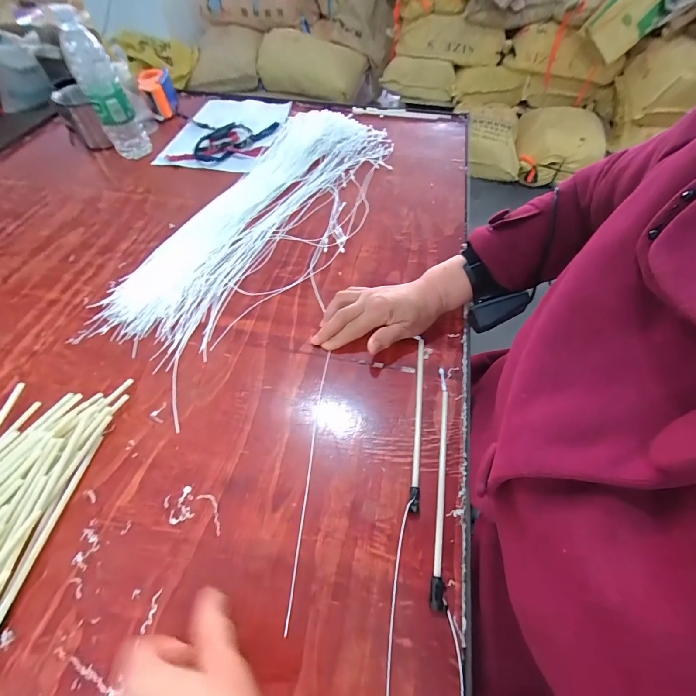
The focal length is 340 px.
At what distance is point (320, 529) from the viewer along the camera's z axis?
319 mm

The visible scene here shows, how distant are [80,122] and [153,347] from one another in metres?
0.57

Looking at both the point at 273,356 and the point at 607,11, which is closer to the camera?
the point at 273,356

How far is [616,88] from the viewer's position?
69.68 inches

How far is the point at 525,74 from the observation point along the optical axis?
1946 millimetres

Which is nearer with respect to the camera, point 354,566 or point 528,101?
point 354,566

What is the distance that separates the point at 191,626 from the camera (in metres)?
0.28

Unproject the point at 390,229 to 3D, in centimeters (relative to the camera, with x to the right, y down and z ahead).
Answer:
(7.0, -19.3, 54.7)

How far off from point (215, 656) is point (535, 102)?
2.66 metres

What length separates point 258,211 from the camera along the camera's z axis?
0.57 meters

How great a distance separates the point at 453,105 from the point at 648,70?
0.93 meters

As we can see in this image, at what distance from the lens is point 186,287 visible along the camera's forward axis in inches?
18.82

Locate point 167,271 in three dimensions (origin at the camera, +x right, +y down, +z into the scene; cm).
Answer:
(-25.1, -10.8, 48.4)

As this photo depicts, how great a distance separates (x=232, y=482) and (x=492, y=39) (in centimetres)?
255.8

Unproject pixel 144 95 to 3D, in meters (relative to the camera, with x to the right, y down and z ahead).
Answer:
(-0.426, -0.531, 0.722)

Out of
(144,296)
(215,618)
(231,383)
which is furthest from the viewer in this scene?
(144,296)

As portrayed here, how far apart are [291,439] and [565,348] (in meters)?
0.27

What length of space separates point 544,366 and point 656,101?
7.349ft

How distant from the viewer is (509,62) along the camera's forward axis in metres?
1.96

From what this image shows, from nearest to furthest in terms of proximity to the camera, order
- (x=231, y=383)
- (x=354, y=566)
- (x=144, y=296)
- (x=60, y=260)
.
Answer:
(x=354, y=566) → (x=231, y=383) → (x=144, y=296) → (x=60, y=260)

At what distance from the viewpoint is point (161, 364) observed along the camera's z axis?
41.4 centimetres

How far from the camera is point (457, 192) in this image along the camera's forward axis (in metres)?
0.61

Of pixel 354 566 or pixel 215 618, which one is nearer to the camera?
pixel 215 618
